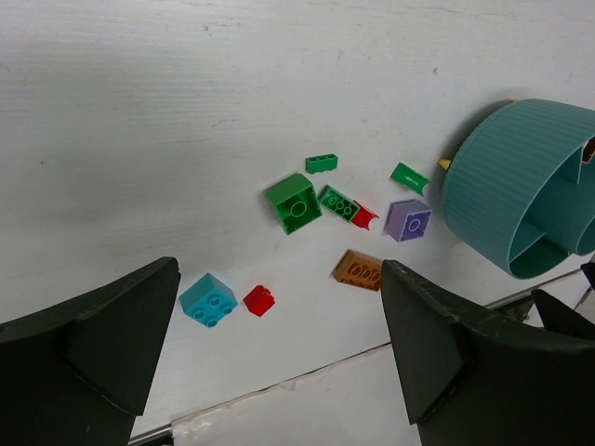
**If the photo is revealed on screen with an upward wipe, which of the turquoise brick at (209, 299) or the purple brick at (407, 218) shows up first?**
The turquoise brick.

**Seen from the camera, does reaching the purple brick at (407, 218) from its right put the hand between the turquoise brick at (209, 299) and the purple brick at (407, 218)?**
No.

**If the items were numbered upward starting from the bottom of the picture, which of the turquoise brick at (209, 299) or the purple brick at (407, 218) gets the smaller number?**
The turquoise brick.

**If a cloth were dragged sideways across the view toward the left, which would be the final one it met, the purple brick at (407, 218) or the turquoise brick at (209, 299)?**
The turquoise brick.

